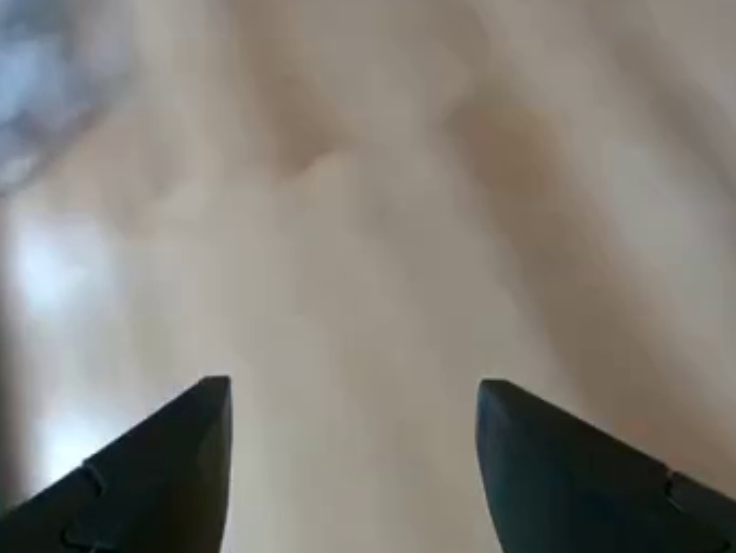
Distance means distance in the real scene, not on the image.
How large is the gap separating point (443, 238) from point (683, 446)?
11.9cm

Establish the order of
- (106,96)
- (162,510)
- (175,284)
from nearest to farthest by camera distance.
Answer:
(162,510) < (175,284) < (106,96)

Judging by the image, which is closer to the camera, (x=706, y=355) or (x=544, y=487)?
(x=544, y=487)

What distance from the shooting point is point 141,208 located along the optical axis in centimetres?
40.7

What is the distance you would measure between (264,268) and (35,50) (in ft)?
0.91

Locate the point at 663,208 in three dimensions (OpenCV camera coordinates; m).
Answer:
(0.104, -0.024, 0.259)

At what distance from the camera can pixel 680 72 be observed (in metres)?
0.27

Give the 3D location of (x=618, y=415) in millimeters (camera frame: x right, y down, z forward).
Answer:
(86, 48, 249)

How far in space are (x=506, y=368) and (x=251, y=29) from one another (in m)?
0.24

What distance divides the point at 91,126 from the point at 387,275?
258 millimetres

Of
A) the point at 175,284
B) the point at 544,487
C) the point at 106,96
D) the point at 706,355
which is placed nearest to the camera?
the point at 544,487

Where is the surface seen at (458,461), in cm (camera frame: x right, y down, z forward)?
(3.4, 7.2, 27.4)

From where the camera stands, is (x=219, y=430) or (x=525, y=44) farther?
(x=525, y=44)

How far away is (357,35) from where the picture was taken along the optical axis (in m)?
0.35

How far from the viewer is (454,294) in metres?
0.29

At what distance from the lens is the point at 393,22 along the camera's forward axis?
1.120 feet

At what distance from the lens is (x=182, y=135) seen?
15.82 inches

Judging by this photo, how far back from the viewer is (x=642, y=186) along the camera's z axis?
0.26 metres

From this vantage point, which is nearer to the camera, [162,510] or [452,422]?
[162,510]

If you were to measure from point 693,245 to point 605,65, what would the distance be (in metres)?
0.08

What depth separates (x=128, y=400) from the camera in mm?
375

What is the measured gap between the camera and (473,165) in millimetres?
301

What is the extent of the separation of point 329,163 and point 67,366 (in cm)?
20.7
